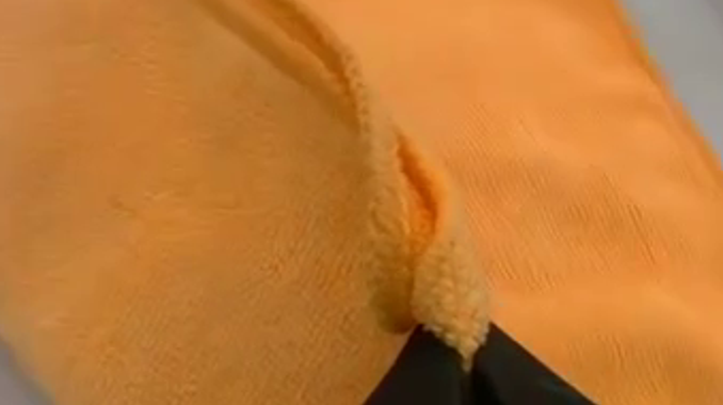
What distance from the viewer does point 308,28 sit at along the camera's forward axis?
0.641ft

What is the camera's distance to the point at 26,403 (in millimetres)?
153

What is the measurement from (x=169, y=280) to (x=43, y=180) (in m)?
0.04

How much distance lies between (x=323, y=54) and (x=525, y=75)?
77 millimetres

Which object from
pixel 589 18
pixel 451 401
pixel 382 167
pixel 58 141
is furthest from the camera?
pixel 589 18

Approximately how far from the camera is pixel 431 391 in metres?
0.08

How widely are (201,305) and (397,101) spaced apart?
88 millimetres

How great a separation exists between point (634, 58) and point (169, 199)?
174 millimetres

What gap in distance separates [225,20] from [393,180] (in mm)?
103

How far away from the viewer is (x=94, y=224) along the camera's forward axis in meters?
0.18

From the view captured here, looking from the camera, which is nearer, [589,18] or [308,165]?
[308,165]

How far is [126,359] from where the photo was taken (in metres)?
0.16

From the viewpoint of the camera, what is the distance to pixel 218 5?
0.664 feet

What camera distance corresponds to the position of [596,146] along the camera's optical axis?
227mm

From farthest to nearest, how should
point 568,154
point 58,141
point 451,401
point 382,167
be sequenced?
point 568,154 > point 58,141 > point 382,167 > point 451,401

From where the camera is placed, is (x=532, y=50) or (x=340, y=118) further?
(x=532, y=50)

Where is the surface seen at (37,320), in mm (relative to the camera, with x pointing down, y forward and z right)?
(28, 162, -75)

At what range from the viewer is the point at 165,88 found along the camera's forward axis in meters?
0.20

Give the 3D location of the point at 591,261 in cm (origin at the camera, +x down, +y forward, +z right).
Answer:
(1.8, 20.6, 7.0)

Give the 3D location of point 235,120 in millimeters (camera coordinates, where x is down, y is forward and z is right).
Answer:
(-22, 193, -34)

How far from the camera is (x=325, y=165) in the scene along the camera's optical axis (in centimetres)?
18.9

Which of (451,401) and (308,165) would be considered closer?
(451,401)

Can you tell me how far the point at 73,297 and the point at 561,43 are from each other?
0.587ft
